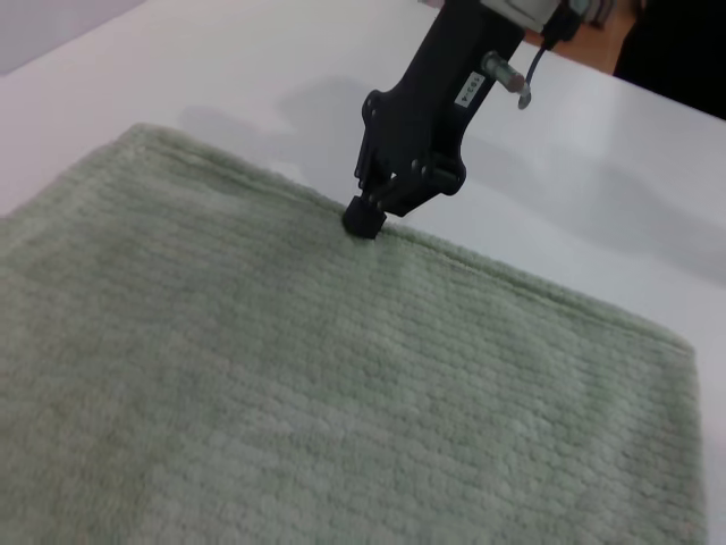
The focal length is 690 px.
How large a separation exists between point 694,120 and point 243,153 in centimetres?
43.2

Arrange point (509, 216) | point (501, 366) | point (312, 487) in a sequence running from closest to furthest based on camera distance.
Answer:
point (312, 487)
point (501, 366)
point (509, 216)

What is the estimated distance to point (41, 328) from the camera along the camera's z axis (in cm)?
31.2

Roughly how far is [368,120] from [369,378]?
0.443ft

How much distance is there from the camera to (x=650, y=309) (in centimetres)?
42.5

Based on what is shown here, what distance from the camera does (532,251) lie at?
17.42 inches

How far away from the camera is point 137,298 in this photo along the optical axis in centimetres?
33.7

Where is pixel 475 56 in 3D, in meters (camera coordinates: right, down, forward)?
(0.054, -0.098, 0.312)

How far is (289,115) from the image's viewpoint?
495 millimetres

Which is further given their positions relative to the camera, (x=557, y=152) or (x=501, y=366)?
(x=557, y=152)

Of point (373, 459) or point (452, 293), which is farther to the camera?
point (452, 293)

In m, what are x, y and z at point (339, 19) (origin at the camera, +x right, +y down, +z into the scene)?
(-0.014, -0.232, 0.632)

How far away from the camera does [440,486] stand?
30.3 cm

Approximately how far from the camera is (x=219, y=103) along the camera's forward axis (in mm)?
484

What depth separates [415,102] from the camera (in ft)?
1.100

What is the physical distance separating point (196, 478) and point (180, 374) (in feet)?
0.167

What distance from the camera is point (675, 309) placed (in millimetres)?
431

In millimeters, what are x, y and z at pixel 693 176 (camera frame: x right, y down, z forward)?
(271, -79, 560)

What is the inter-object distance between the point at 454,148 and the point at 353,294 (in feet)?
0.310

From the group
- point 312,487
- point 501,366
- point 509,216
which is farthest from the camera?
point 509,216

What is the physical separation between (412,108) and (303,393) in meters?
0.147

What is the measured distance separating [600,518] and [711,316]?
0.617ft
